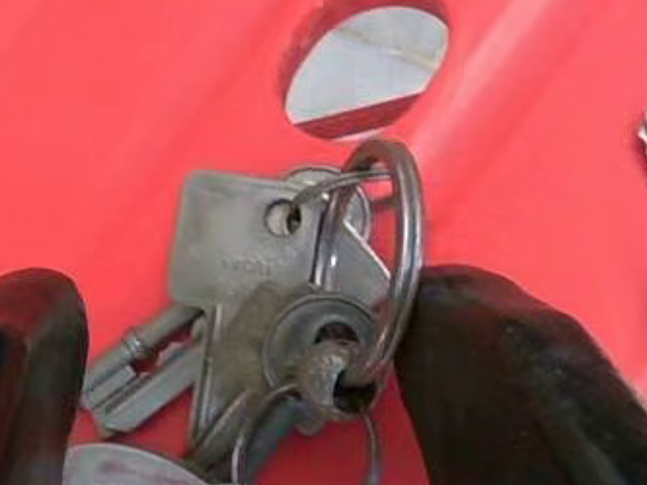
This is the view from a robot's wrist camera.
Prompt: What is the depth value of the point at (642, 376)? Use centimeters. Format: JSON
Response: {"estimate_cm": 10.2}

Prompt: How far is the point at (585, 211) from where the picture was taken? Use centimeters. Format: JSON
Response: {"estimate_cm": 11.2}

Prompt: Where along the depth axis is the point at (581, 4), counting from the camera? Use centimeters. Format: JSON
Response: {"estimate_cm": 12.3}

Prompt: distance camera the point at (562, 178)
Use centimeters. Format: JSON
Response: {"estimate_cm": 11.4}

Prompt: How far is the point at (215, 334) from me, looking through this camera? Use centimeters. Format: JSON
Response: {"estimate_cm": 11.3}

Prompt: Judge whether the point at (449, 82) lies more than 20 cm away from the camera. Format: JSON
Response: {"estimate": false}

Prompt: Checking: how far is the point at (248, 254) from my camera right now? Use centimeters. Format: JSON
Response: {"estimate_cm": 11.6}

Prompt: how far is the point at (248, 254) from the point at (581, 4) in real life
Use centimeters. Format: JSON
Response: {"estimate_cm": 6.1}

